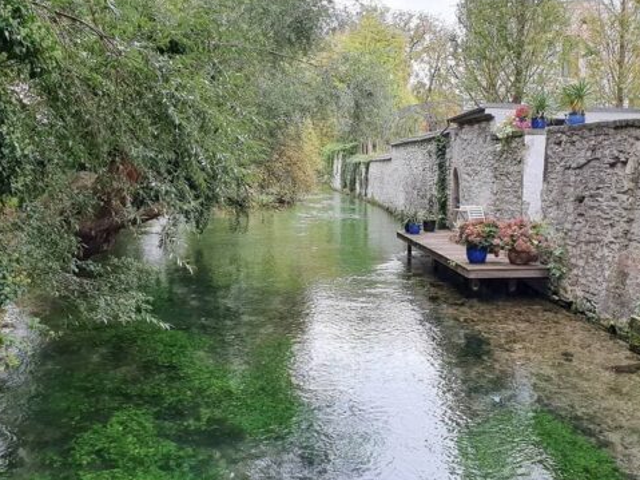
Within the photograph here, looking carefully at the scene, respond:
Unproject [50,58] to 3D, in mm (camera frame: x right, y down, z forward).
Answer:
(-1271, -861, 2995)

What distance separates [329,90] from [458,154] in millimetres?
3890

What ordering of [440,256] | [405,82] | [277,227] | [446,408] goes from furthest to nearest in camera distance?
[405,82]
[277,227]
[440,256]
[446,408]

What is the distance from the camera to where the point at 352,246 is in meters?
13.6

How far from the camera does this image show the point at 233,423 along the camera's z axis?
4609 millimetres

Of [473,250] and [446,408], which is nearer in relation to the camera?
[446,408]

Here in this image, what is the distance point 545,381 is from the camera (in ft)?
17.2

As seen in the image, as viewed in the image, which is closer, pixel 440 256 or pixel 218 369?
pixel 218 369

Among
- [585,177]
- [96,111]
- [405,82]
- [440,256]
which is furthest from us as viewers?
[405,82]

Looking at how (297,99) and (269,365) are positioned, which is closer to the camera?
(269,365)

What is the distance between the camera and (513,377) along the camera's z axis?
17.7 ft

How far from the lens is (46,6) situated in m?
3.64

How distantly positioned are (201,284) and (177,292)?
597 mm

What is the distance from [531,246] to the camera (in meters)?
8.16

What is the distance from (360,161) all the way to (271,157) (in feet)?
61.0

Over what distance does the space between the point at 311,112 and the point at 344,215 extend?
9643 mm

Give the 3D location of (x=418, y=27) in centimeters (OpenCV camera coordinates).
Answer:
(500, -1072, 3023)

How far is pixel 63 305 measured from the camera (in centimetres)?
786

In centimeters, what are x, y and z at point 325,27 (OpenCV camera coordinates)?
(11, -380, 1086)

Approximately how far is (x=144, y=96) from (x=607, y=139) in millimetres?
5112

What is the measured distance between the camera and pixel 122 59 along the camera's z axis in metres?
3.75

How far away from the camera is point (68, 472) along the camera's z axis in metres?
3.88

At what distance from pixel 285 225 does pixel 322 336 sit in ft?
34.7
